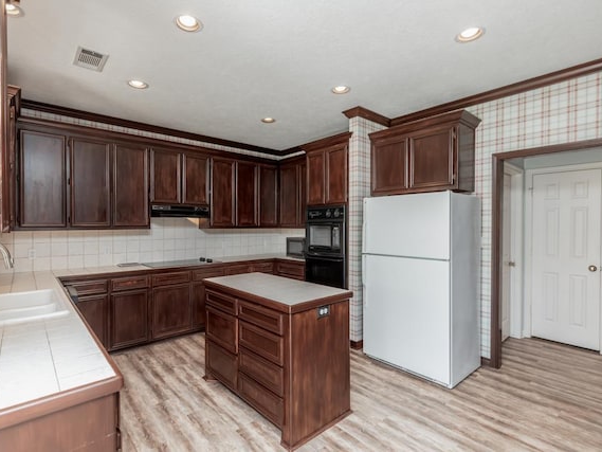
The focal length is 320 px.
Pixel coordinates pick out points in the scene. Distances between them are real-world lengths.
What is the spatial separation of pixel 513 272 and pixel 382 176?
2.16m

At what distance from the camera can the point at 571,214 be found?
3809 mm

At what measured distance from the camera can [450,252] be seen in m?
2.75

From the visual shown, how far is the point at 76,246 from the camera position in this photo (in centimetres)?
359

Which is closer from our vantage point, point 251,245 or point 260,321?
point 260,321

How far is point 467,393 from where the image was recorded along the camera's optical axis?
271 cm

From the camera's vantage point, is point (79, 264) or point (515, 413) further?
point (79, 264)

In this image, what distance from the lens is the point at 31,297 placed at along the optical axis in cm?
230

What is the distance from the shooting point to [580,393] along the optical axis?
2.73 metres

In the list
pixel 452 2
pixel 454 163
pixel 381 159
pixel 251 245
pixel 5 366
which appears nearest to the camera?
pixel 5 366

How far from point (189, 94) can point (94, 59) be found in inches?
33.0

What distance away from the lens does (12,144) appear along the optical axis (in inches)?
93.7

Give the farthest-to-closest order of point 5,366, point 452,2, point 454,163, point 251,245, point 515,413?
point 251,245 → point 454,163 → point 515,413 → point 452,2 → point 5,366

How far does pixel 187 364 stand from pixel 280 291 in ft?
5.18

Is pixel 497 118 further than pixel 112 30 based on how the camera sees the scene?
Yes

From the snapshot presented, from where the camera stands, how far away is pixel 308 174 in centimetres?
403

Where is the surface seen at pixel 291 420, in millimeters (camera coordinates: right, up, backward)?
(-62, -1215, -2005)

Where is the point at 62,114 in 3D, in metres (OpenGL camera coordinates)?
(-2.56, 1.20, -3.37)

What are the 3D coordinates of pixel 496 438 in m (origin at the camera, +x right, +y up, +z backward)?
(1.27, -1.38, -2.13)

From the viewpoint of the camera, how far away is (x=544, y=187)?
3.99 m

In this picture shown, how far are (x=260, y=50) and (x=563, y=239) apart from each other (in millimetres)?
3962

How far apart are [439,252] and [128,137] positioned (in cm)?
349

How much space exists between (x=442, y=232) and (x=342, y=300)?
1.13m
